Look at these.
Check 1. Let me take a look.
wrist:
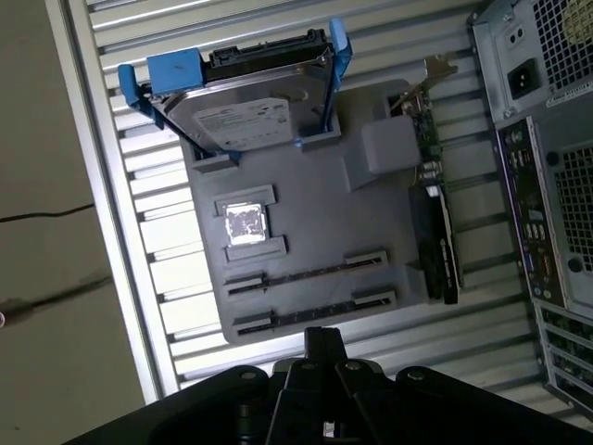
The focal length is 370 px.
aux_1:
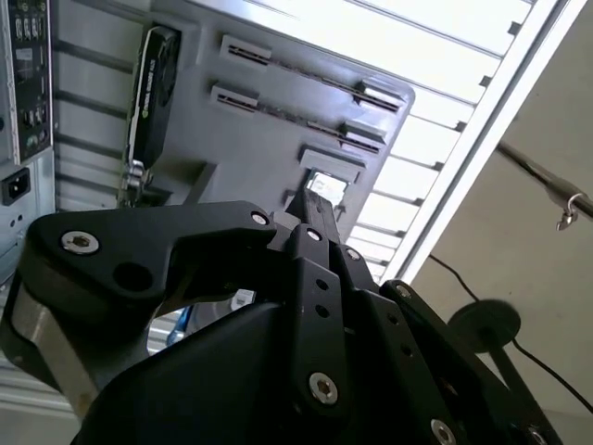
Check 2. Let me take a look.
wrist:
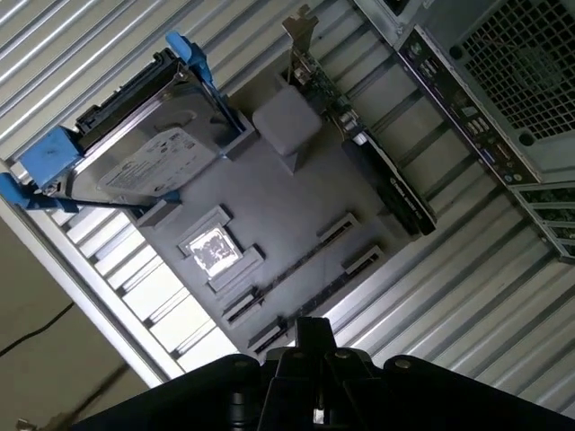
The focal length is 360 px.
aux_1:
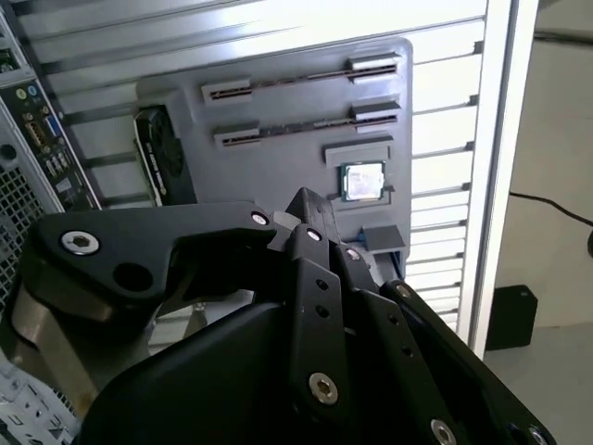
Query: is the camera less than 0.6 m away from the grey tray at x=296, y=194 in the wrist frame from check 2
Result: Yes
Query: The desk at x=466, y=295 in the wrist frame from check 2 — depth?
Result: Maybe 0.332 m.
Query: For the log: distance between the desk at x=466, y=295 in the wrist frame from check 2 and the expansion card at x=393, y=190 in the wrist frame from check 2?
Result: Just about 0.154 m.
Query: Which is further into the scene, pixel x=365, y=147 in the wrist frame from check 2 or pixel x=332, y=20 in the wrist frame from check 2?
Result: It would be pixel x=332, y=20 in the wrist frame from check 2.
